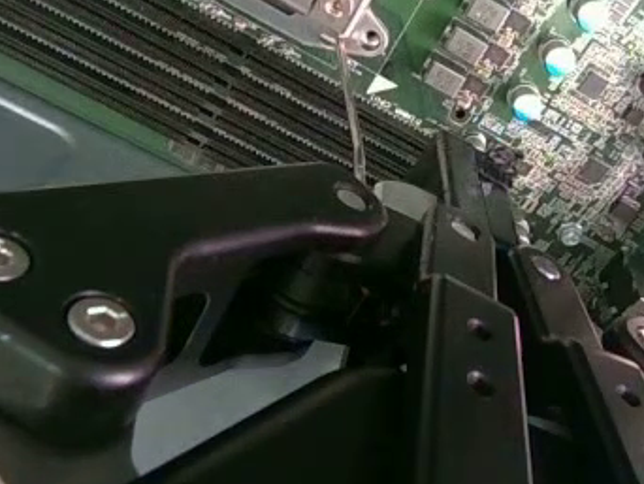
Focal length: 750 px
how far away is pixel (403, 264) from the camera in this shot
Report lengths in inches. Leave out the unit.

4.4

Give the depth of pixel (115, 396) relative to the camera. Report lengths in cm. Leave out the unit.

7.0

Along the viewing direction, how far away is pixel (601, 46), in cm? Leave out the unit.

19.0

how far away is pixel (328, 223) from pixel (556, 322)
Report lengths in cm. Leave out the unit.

3.6

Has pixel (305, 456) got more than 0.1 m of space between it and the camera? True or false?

false

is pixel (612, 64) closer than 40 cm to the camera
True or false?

true

